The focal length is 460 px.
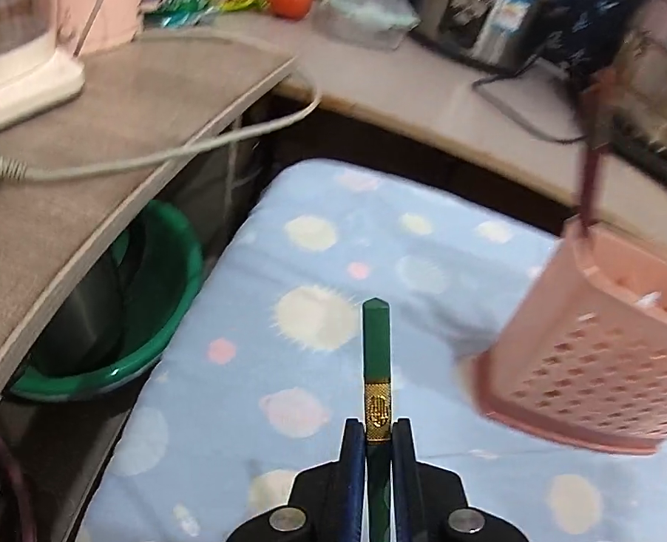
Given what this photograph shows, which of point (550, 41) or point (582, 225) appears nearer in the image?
point (582, 225)

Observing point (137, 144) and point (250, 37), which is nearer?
point (137, 144)

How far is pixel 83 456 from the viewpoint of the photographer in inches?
18.08

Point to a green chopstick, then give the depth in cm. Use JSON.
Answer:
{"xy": [375, 351], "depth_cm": 10.8}

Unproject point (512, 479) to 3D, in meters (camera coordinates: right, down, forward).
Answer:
(0.120, 0.141, 0.269)

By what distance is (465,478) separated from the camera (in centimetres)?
26.5

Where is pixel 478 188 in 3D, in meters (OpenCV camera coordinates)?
(0.184, -0.109, 0.557)

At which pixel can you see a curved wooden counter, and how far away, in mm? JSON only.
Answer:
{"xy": [29, 218], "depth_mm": 255}

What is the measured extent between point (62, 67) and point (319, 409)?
1.287 ft

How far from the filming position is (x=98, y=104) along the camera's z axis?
361 mm

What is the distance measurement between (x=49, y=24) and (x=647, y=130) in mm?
852

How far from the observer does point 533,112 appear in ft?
2.150

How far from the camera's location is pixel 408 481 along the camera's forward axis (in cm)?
8.8

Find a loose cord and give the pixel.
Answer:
(140, 163)

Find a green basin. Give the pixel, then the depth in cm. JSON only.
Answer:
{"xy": [118, 314], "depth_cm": 54.2}

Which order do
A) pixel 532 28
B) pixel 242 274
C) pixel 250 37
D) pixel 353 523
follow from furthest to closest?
pixel 532 28
pixel 250 37
pixel 242 274
pixel 353 523

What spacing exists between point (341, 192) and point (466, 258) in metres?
0.140

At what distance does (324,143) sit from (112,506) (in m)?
0.530

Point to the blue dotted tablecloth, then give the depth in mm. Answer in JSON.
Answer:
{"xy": [303, 248], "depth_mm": 385}

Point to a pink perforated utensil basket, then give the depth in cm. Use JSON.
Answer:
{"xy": [606, 344], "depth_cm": 22.7}

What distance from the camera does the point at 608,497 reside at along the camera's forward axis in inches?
10.41

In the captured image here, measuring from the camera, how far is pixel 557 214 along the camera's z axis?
543 millimetres

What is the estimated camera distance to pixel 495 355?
0.312 m
